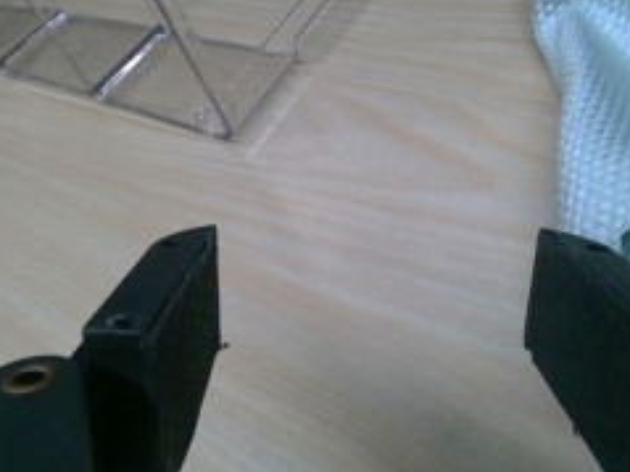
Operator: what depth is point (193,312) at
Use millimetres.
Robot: Approx. 84 mm
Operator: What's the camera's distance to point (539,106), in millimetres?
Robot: Approx. 177 mm
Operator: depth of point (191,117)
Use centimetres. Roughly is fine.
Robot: Approx. 23 cm
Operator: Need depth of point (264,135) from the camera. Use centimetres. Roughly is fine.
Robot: Approx. 21 cm
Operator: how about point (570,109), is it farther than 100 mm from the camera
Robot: Yes
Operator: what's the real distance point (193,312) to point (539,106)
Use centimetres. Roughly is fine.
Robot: Approx. 14 cm
